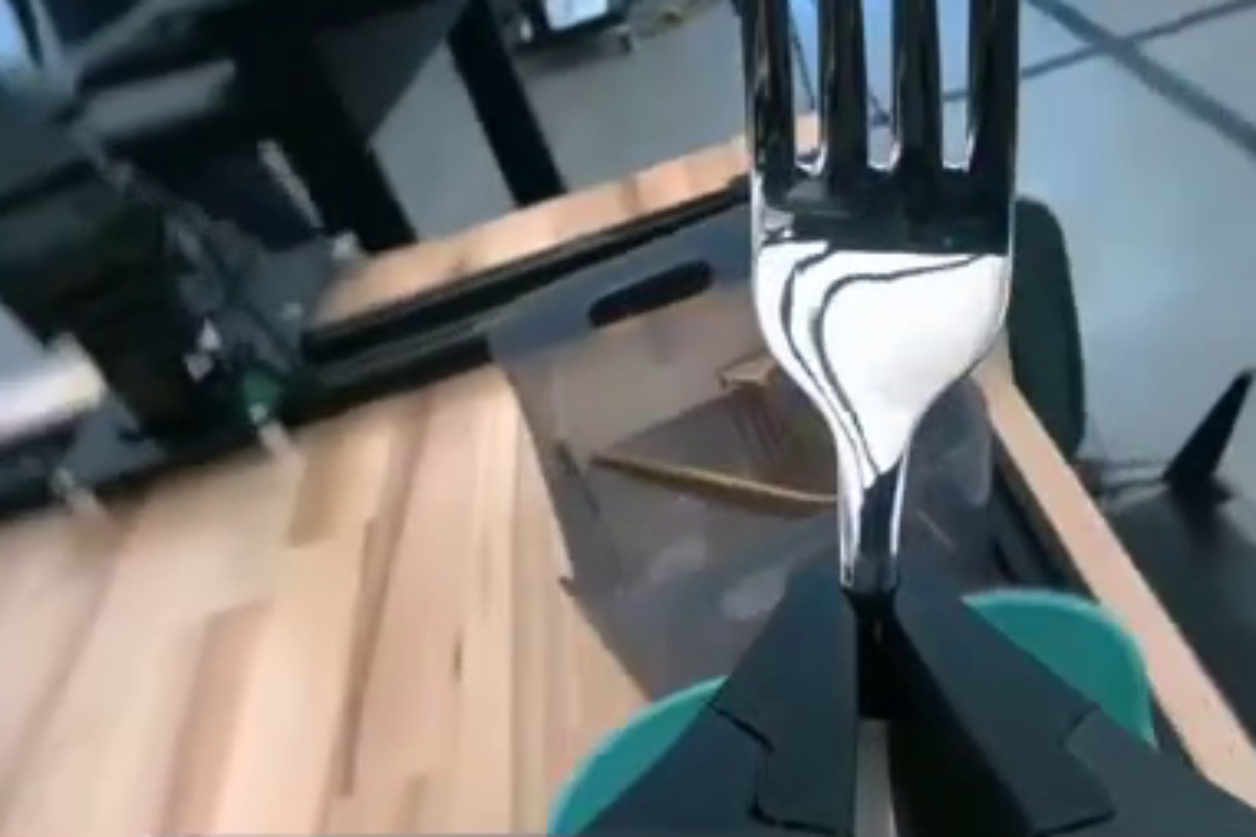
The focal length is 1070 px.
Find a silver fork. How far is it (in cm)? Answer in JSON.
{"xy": [885, 232], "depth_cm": 9.9}
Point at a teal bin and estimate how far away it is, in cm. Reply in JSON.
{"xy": [1059, 627], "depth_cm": 25.8}
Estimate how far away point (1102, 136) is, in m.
2.394
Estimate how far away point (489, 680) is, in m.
0.398
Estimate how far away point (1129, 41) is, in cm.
273.0
